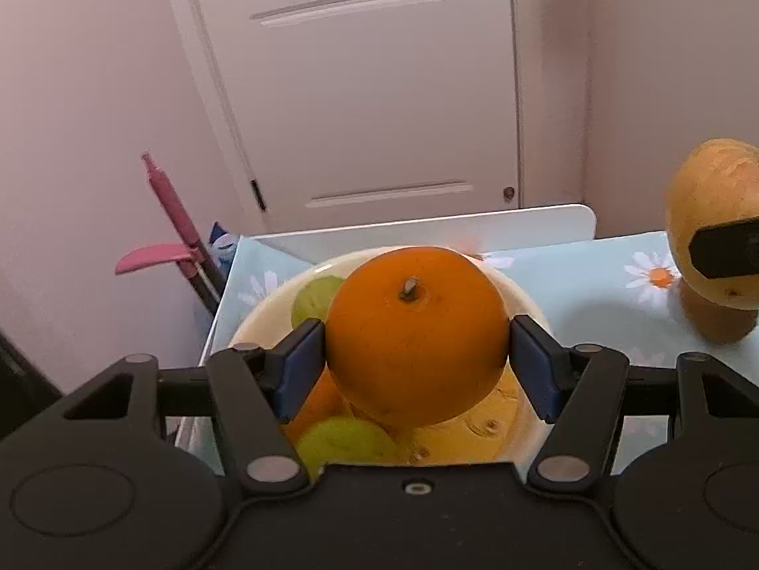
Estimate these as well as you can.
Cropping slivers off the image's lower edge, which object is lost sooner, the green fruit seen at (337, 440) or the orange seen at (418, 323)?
the green fruit

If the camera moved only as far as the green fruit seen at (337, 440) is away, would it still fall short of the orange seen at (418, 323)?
no

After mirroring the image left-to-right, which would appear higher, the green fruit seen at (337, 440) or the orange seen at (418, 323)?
the orange

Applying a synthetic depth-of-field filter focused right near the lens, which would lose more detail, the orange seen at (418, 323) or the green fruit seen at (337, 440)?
the green fruit

